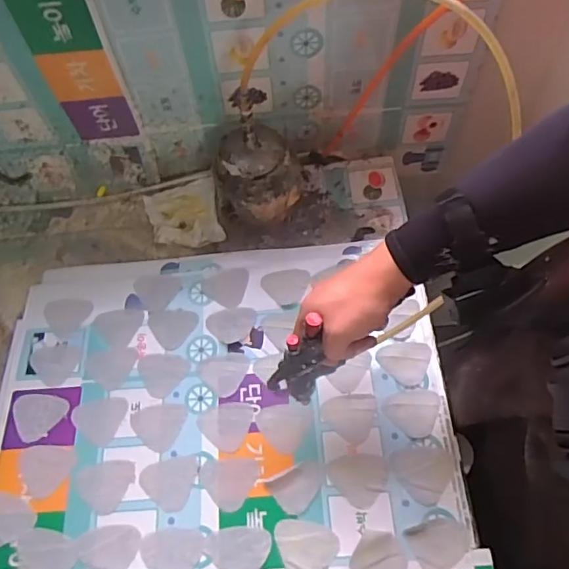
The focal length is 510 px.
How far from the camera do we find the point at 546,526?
1.535 ft

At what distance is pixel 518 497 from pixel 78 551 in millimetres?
452

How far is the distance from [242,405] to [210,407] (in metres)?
0.04

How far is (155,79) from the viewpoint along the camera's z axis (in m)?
0.63

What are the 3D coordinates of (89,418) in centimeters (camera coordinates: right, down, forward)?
(-23.2, 16.0, 60.7)

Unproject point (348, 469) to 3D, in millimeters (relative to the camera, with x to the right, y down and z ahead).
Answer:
(72, 207, 572)

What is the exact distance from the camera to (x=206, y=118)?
69.2 centimetres

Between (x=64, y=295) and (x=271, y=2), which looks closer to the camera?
(x=271, y=2)

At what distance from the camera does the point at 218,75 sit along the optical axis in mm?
635

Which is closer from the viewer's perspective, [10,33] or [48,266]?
[10,33]

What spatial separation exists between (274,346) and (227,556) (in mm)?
237

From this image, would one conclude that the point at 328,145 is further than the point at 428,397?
Yes

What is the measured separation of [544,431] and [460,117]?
0.47 meters

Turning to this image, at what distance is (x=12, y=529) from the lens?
21.67 inches

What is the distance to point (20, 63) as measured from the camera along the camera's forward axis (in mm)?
592

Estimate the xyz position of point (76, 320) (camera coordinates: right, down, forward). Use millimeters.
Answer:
(-273, 47, 669)

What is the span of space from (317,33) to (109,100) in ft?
0.90

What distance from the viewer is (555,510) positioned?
0.45m

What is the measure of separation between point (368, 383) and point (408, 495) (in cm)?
12.9

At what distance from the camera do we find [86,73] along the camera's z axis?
0.61 metres

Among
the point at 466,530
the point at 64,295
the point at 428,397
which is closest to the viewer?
the point at 466,530

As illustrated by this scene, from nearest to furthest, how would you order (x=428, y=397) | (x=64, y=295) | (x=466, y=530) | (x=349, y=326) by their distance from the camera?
(x=349, y=326) → (x=466, y=530) → (x=428, y=397) → (x=64, y=295)

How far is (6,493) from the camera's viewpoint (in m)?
0.57
